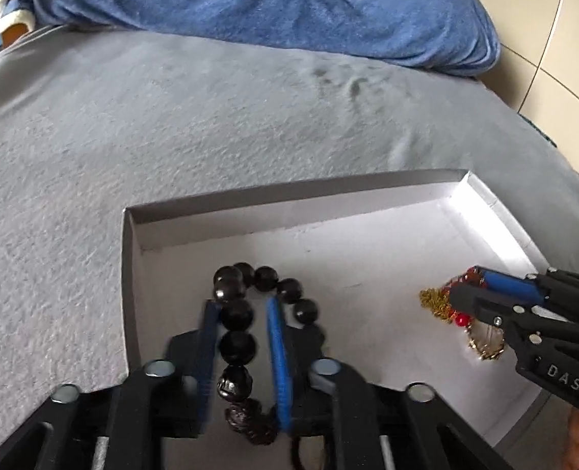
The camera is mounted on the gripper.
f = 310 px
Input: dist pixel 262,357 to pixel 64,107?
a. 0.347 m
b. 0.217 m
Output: a
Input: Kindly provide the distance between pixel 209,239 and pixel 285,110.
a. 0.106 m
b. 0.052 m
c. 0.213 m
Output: c
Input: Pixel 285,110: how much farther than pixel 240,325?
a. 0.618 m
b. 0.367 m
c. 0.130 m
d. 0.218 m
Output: d
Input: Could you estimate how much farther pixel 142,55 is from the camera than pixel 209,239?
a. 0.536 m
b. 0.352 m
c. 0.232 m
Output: c
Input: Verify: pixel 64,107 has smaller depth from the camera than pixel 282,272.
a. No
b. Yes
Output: a
